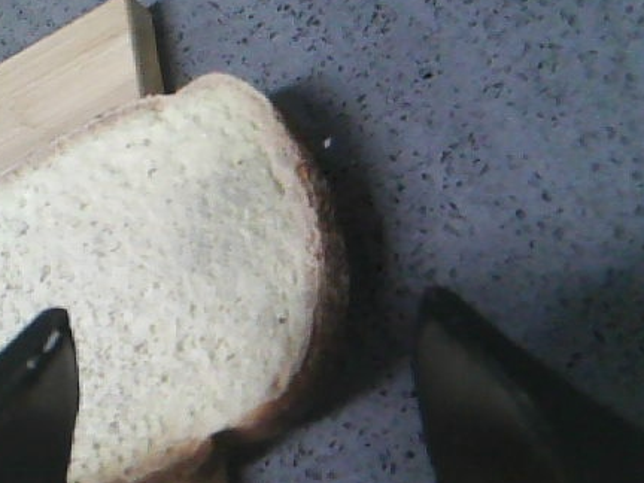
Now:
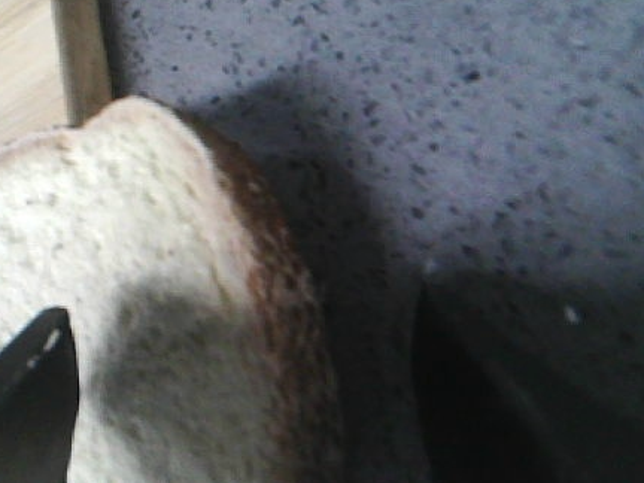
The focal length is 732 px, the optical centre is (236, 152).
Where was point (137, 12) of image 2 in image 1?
[188, 48]
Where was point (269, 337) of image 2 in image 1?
[309, 199]
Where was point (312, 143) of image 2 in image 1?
[321, 123]
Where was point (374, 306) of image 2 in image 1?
[365, 218]
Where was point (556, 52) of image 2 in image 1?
[480, 59]
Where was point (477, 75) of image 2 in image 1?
[431, 74]
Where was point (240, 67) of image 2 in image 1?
[268, 79]
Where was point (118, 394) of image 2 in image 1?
[199, 252]
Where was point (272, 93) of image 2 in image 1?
[291, 94]
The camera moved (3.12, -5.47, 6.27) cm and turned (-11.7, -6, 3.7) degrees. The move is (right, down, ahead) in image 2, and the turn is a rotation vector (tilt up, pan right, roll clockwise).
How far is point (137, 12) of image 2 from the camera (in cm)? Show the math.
Same point in image 1: (188, 48)
Lens distortion: small
Corrected for the turn = (188, 48) rotated by (11.7, 6, -3.7) degrees = (253, -110)
Parallax in y = -110 − 12 = -122 px
Pixels from centre = -110 − 152 = -262 px
Depth = (focal length × move down − pixels from centre × move ahead) ÷ parallax = (732 × (-5.47) − (-262) × 6.27) ÷ (-122) = (-4004.04 − (-1642.74)) ÷ (-122) = -2361.3 ÷ (-122) = 19.4 cm
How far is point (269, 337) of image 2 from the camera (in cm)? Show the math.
Same point in image 1: (309, 199)
Lens distortion: small
Corrected for the turn = (309, 199) rotated by (11.7, 6, -3.7) degrees = (387, 41)
Parallax in y = 41 − 337 = -296 px
Pixels from centre = 41 − 152 = -111 px
Depth = (focal length × move down − pixels from centre × move ahead) ÷ parallax = (732 × (-5.47) − (-111) × 6.27) ÷ (-296) = (-4004.04 − (-695.97)) ÷ (-296) = -3308.07 ÷ (-296) = 11.2 cm
